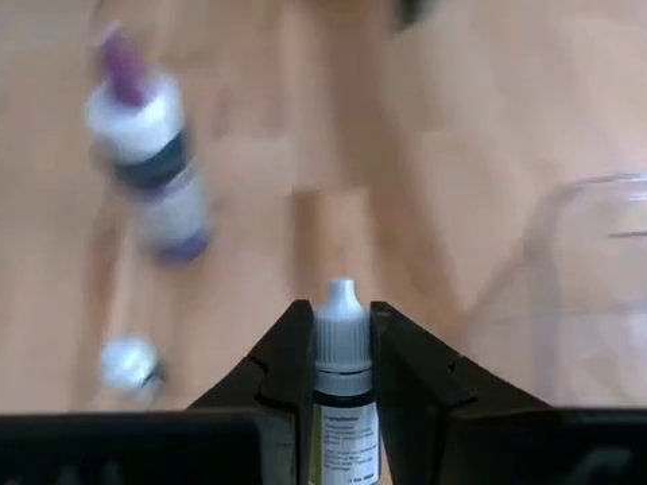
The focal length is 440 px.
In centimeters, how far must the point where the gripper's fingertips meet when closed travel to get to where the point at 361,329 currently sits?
1.1

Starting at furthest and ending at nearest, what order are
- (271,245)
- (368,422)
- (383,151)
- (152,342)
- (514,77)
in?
(514,77) > (383,151) > (271,245) > (152,342) > (368,422)

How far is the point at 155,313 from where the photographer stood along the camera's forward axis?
0.209 metres

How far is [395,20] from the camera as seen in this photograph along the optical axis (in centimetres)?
33.9

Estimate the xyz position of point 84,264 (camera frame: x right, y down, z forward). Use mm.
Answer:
(-122, 11, 216)

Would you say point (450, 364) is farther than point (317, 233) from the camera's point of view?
No

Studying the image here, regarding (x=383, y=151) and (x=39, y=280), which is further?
(x=383, y=151)

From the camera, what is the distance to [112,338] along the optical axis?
0.657ft

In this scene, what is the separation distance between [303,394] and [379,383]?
0.082 feet

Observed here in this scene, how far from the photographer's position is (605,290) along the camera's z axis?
245 millimetres

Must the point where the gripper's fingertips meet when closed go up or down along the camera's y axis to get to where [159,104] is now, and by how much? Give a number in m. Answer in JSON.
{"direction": "up", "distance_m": 0.066}

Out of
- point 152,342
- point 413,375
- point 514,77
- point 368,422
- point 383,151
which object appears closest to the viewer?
point 413,375

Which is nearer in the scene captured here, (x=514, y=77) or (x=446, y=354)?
(x=446, y=354)

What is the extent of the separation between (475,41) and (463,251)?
7.36 inches

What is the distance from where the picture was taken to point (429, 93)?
0.304 meters

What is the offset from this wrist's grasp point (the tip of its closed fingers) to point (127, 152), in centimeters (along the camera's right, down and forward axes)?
(-7.3, -5.0, 3.9)

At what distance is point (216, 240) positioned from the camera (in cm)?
23.2

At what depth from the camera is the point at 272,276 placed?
8.88 inches

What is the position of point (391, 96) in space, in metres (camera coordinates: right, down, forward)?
(0.045, -0.099, 0.298)

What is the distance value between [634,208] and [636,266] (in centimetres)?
4.2

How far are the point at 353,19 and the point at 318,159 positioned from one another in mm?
141

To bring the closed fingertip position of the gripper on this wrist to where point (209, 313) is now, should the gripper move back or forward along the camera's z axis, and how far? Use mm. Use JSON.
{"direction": "forward", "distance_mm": 103}

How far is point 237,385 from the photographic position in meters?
0.064

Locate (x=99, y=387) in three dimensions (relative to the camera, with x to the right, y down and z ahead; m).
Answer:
(-0.101, 0.065, 0.190)

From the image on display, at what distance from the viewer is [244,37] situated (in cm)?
31.2

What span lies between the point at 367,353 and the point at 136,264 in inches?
6.31

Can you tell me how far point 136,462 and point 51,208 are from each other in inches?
9.33
